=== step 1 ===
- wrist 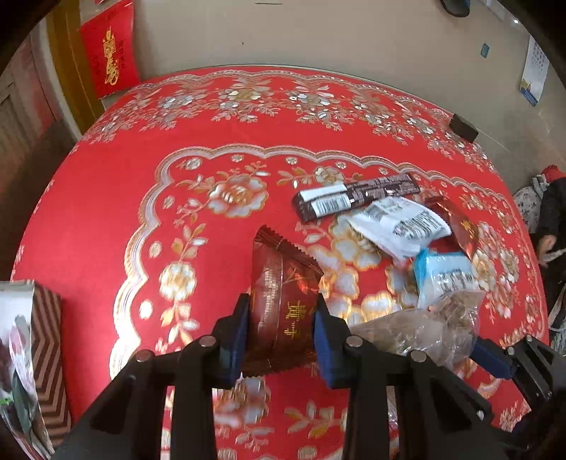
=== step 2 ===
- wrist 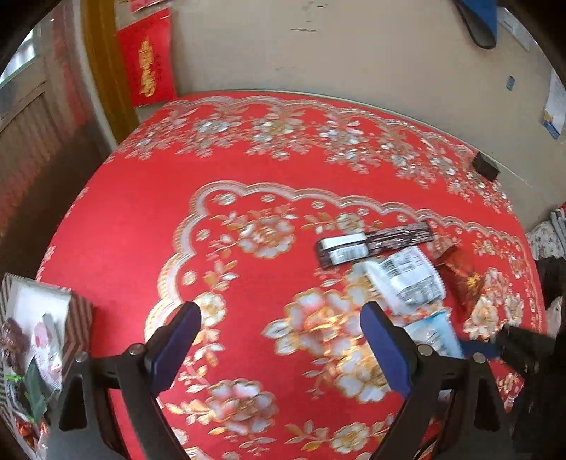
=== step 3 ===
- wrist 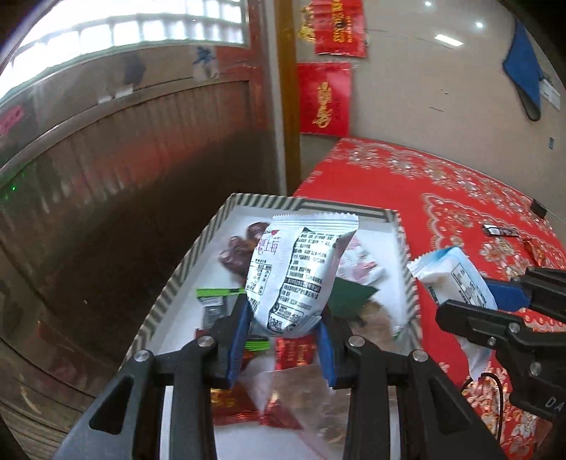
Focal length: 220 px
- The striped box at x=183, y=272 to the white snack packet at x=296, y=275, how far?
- 5.9 inches
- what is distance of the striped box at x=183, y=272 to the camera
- 8.0 inches
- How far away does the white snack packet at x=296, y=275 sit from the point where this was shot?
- 3.9 inches
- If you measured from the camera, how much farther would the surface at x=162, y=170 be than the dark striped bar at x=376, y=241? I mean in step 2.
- 2.2 inches
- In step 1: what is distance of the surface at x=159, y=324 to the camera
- 4.7 inches
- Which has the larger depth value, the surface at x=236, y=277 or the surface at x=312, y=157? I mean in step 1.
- the surface at x=312, y=157
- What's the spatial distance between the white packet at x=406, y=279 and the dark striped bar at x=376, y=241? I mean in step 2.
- 1.8 inches
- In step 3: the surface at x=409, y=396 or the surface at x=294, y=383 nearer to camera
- the surface at x=409, y=396
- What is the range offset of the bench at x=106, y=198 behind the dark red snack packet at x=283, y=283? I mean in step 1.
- 2.2 inches
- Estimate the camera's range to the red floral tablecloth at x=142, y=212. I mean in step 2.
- 8.1 inches
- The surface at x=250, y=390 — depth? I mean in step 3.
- 5.0 inches
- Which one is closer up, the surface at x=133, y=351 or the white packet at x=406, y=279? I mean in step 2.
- the surface at x=133, y=351
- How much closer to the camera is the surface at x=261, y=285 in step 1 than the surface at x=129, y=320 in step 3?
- 7.6 inches
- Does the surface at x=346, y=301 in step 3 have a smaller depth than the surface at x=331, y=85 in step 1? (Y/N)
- Y
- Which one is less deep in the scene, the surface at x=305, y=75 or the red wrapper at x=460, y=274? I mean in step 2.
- the red wrapper at x=460, y=274
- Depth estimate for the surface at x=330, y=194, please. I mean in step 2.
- 9.0 inches
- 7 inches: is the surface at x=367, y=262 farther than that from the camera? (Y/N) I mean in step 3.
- Y
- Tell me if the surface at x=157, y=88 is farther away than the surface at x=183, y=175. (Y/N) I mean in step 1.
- Y
